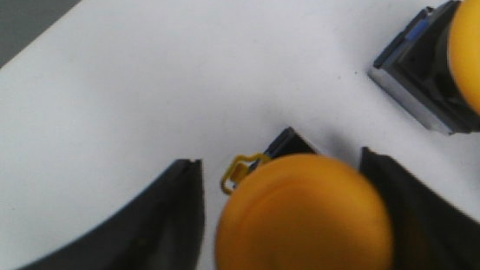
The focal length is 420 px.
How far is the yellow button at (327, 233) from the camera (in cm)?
8.9
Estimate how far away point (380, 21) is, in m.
0.17
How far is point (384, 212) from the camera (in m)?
0.09
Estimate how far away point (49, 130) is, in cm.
16.3
